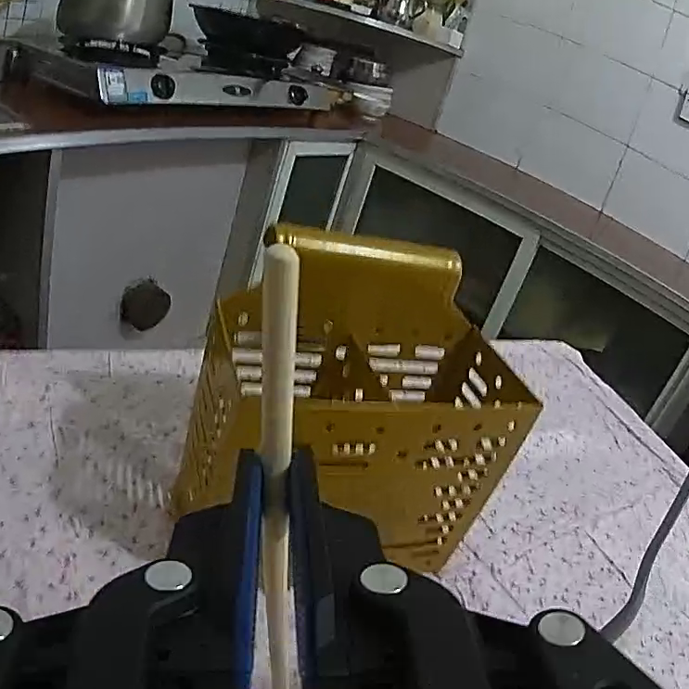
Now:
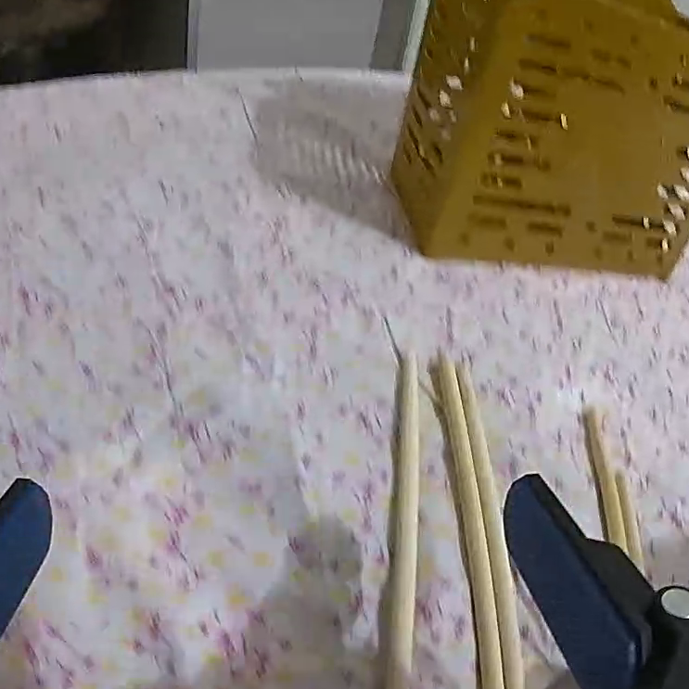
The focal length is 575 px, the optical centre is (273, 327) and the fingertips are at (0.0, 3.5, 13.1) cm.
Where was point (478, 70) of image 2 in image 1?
[226, 443]
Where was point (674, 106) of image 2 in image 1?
[429, 463]
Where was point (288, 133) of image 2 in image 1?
[87, 448]
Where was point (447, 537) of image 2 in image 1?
out of view
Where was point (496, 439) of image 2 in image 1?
out of view
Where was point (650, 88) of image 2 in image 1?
[399, 459]
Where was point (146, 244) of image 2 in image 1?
out of view
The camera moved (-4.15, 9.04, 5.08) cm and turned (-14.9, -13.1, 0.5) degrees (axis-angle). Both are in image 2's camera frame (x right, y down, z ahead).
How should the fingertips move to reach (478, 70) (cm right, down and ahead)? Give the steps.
Match in image 1: (226, 443)
Lens distortion: too large to triangulate
Depth ~ 18.5 cm
Right of the camera ~ 7.4 cm
Down from the camera ~ -9.3 cm
Offset = (right, down, depth) - fingertips = (7.4, -9.3, 18.5) - (0.0, 3.5, 13.1) = (7.4, -12.8, 5.4) cm
Is that point where the fingertips would close? no
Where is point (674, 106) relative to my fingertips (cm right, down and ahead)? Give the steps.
Match in image 1: (429, 463)
Lens distortion: too large to triangulate
Depth ~ 18.6 cm
Right of the camera ~ 17.0 cm
Down from the camera ~ -9.4 cm
Offset = (right, down, depth) - fingertips = (17.0, -9.4, 18.6) - (0.0, 3.5, 13.1) = (17.0, -12.9, 5.5) cm
Is that point where the fingertips would close? no
